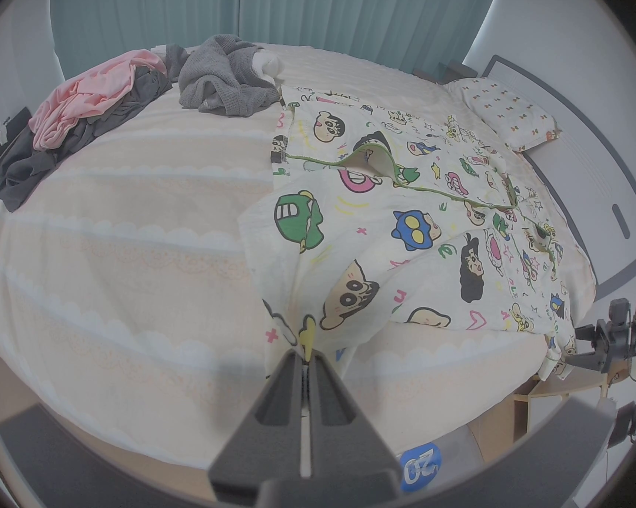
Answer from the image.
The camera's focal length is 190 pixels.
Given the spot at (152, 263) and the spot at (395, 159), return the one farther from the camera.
the spot at (395, 159)

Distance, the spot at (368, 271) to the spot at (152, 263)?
15.2 centimetres

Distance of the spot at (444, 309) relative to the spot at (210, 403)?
16.5 centimetres

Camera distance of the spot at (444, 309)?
12.6 centimetres

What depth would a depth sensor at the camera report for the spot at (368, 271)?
12.8 centimetres

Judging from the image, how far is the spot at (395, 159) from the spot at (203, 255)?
22.1 centimetres

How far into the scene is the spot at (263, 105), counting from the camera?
24.0 centimetres

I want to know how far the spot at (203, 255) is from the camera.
12.0 centimetres

